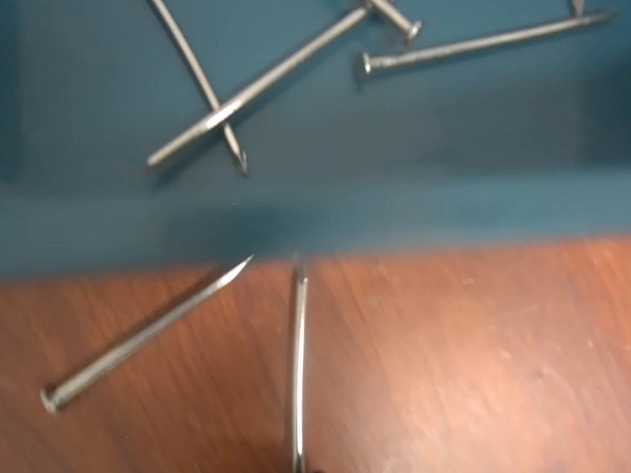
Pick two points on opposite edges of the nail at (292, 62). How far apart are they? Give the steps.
Actual span: about 6.6 cm
Opposite edges: (149, 166), (371, 6)
Apparent span = sqrt((371 - 149)^2 + (166 - 6)^2) = 274 px
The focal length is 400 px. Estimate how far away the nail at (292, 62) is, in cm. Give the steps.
Depth = focal length * actual span / apparent span = 400 * 6.6 / 274 = 9.6 cm
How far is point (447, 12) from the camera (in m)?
0.102
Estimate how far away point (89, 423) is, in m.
0.095
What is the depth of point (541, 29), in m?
0.103
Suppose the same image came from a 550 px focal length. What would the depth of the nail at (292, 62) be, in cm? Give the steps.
Depth = focal length * actual span / apparent span = 550 * 6.6 / 274 = 13.2 cm
